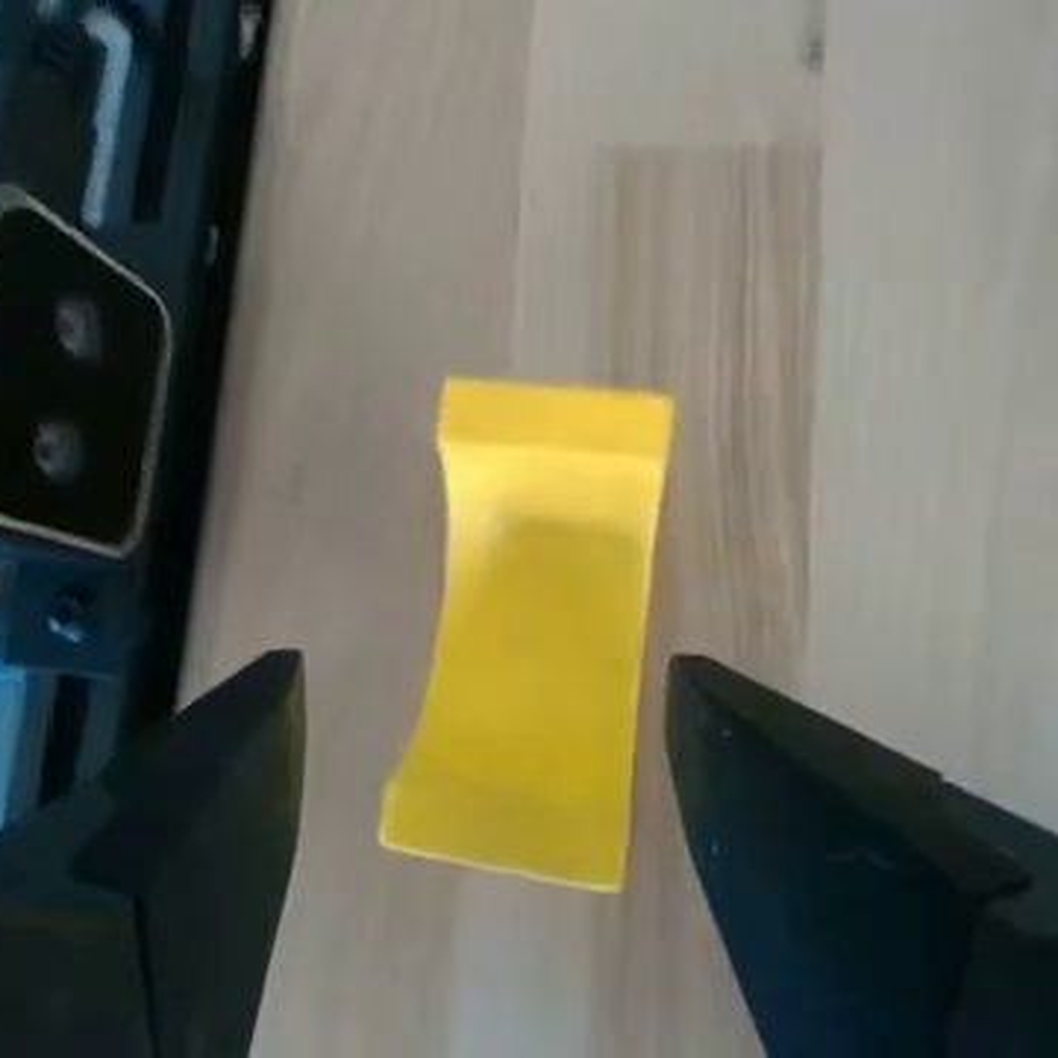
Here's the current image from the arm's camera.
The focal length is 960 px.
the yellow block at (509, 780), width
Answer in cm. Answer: I'd estimate 2.6 cm.
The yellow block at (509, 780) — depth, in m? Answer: 0.118 m.
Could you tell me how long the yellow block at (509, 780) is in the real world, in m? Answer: 0.058 m.
